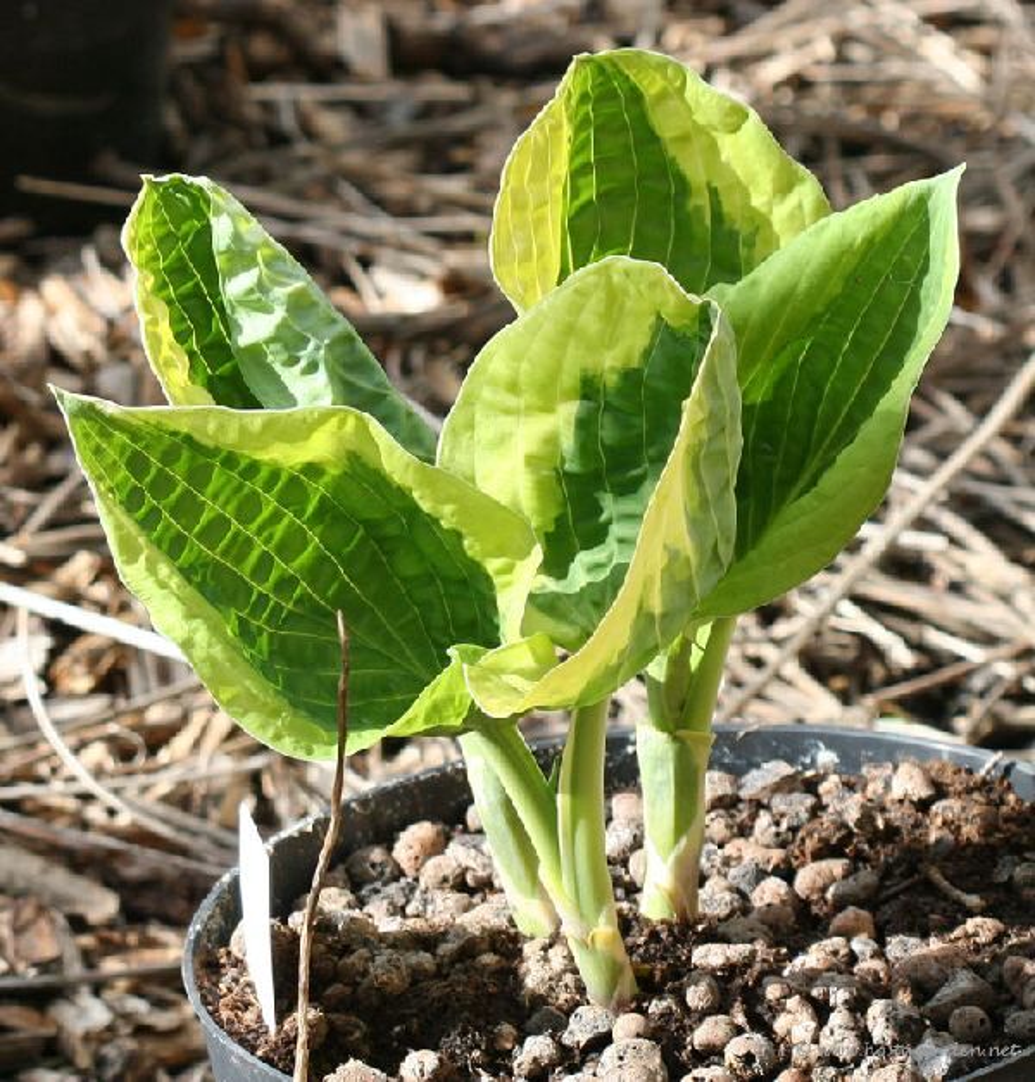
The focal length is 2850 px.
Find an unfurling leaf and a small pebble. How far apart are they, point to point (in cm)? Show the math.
Unfurling leaf: pixel (830, 380), depth ≈ 63.4 cm
Small pebble: pixel (959, 996), depth ≈ 65.1 cm
Difference across the image ≈ 14.3 cm
Depth difference = 65.1 − 63.4 = 1.7 cm
Distance = √(difference across the image² + depth difference²) = √(14.3² + 1.7²) = 14.4 cm
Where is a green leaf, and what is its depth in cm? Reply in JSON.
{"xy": [304, 561], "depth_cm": 61.5}
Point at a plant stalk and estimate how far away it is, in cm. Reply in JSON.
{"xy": [592, 860], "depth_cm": 64.8}
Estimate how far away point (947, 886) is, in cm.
71.3
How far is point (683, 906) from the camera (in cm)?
69.1
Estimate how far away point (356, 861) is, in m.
0.748
